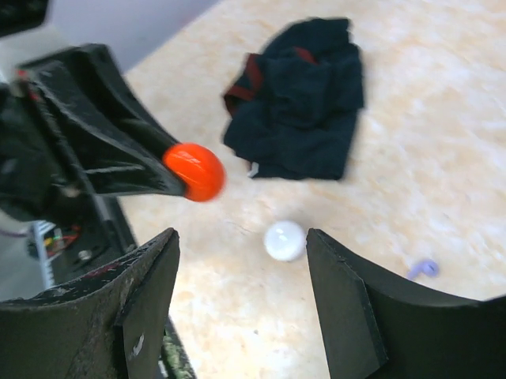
Question: the dark cloth how wide
In cm, please.
Answer: In reality, the dark cloth is 20.5 cm wide.

Question: From this photo, how wide is the orange-red disc, in cm?
Answer: Width-wise, the orange-red disc comes in at 2.9 cm.

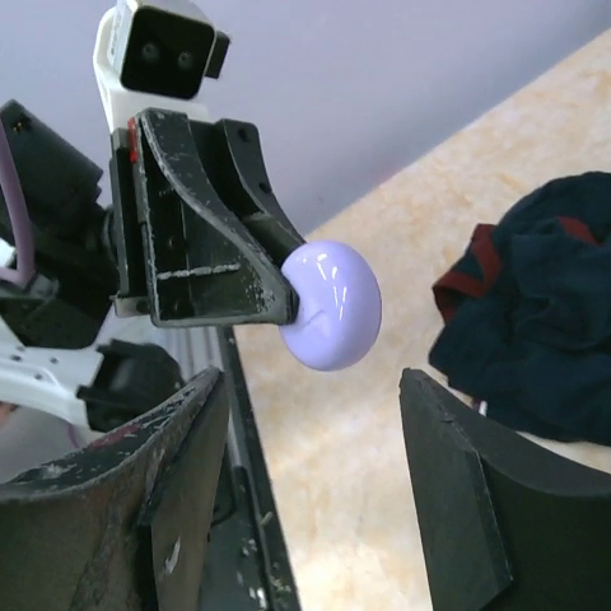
Question: the lavender earbud how wide
In cm, please.
Answer: In reality, the lavender earbud is 3.0 cm wide.

